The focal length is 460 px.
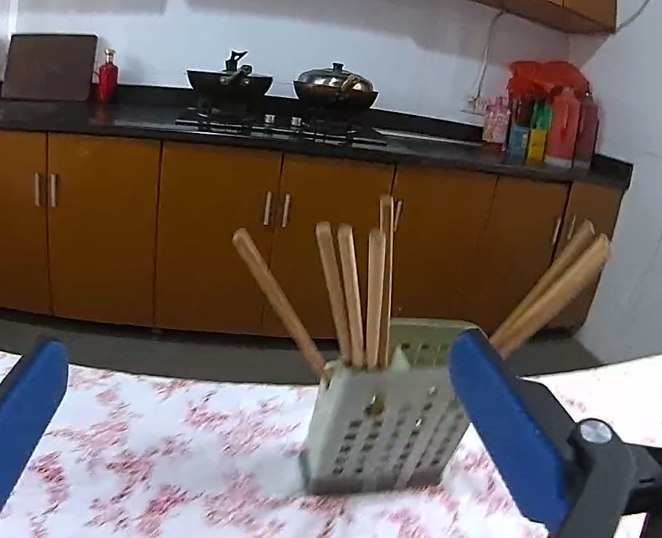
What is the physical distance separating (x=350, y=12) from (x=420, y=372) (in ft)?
6.155

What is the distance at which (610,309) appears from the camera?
1.876 m

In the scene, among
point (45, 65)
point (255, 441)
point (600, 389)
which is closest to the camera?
point (255, 441)

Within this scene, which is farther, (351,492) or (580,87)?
(580,87)

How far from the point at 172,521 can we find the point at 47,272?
137.7 cm

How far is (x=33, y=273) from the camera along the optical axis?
1.361 meters

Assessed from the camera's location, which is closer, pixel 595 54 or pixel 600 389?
pixel 600 389

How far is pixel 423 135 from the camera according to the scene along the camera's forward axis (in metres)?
2.060

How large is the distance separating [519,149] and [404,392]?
6.484ft

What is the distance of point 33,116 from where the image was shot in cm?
126.2

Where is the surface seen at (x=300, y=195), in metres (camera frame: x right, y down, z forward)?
(-0.096, -0.236, 1.465)

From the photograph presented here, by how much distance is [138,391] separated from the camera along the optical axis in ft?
1.393

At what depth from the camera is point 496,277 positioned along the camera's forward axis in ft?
5.831

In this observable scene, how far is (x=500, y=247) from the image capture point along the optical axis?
1724 millimetres

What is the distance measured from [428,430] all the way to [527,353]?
177.8 centimetres

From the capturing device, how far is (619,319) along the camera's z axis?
5.963 feet

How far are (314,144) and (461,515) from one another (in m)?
1.230

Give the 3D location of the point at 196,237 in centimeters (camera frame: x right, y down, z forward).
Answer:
(-43.3, -9.7, 144.2)

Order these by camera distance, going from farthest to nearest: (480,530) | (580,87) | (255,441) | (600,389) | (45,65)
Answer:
1. (580,87)
2. (45,65)
3. (600,389)
4. (255,441)
5. (480,530)

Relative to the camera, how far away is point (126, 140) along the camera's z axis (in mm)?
1267

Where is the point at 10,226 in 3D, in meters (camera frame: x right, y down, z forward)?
(-1.065, -0.115, 1.273)

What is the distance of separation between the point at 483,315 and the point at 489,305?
4.8 cm

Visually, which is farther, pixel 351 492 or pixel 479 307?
pixel 479 307
